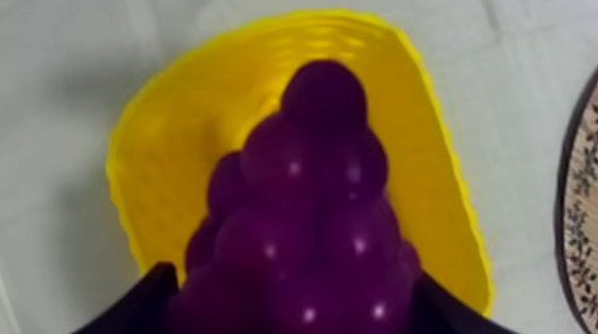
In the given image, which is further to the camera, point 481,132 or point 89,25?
point 89,25

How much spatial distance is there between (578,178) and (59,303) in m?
0.48

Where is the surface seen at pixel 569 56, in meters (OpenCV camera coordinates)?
(0.222, -0.091, 0.324)

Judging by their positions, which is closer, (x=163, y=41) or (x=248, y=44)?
(x=248, y=44)

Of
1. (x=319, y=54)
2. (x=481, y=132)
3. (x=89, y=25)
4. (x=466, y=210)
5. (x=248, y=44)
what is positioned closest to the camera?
(x=466, y=210)

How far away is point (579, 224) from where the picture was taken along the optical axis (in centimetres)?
32.4

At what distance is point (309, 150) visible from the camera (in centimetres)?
10.0

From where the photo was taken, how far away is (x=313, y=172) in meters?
0.10

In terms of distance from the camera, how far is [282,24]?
0.813ft

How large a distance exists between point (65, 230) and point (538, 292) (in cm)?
42.6

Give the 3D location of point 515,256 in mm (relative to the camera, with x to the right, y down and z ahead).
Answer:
(177, 72, 343)

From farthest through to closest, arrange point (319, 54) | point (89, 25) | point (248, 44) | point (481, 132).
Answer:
point (89, 25) → point (481, 132) → point (319, 54) → point (248, 44)

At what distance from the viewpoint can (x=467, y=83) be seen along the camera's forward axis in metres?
0.34

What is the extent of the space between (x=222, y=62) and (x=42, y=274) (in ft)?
0.96

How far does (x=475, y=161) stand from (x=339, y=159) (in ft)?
0.90

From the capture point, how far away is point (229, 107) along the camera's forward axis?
0.35 metres

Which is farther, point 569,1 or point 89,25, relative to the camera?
point 89,25

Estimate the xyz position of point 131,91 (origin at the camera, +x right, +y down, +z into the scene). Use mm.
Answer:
(-141, -65, 372)

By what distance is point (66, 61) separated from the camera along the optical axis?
37.8 centimetres

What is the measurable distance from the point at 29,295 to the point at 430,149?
0.40 meters

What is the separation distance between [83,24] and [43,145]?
0.12 meters

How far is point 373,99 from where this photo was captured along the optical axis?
1.071 feet

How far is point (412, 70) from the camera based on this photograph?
243 mm
